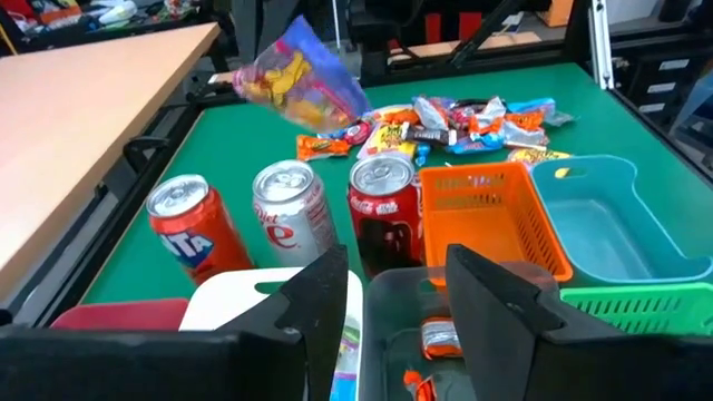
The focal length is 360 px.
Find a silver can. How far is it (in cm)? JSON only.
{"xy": [291, 205], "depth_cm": 30.0}
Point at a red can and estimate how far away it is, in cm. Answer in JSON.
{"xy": [189, 218], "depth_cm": 30.7}
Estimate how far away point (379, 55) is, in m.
0.66
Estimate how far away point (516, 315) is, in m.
0.07
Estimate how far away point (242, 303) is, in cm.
31.4
